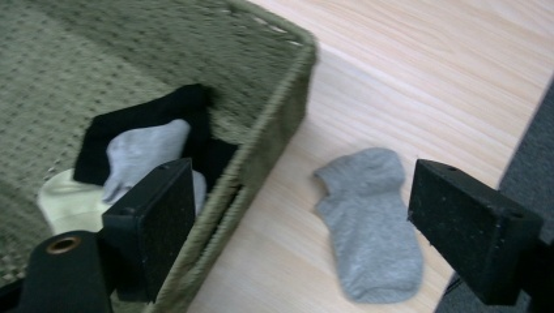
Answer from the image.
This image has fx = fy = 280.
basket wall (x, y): (288, 84)
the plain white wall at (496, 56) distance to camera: Can't see any plain white wall.
